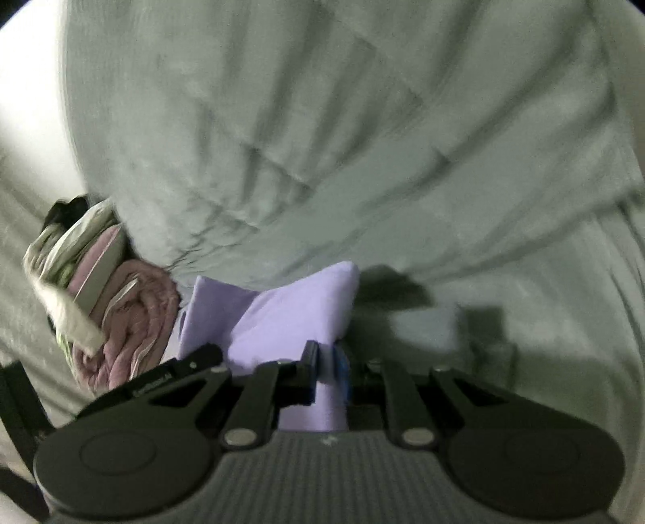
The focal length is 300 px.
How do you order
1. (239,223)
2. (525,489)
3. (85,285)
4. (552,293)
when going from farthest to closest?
(85,285) > (239,223) > (552,293) > (525,489)

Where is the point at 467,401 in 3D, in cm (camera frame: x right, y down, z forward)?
(3.6, 3.2, 6.7)

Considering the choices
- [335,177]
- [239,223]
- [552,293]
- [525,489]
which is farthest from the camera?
[239,223]

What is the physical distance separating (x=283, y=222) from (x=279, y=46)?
0.186 metres

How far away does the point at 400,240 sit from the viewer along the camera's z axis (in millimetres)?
203

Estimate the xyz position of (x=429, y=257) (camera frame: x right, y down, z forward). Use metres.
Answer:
(0.067, -0.013, 0.190)

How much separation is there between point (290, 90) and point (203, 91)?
0.299ft

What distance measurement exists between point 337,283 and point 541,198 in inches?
4.79

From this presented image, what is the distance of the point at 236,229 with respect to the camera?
1.304ft

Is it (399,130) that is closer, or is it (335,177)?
(399,130)

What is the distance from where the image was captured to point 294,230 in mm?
296

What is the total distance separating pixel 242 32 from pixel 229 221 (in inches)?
10.27

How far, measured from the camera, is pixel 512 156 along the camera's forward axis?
0.129 metres

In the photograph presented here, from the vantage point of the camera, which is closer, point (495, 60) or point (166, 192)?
point (495, 60)

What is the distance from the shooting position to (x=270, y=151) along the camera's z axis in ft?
0.782

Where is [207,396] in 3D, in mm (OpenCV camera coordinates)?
(-32, 31, 70)

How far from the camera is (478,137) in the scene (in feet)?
0.462

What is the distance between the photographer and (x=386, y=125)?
172 millimetres

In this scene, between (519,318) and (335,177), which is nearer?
(519,318)

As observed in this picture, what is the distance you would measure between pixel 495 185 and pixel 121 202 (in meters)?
0.854

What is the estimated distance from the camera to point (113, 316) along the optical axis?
31.37 inches

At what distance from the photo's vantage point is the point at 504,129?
4.98 inches

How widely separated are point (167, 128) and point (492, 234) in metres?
0.332
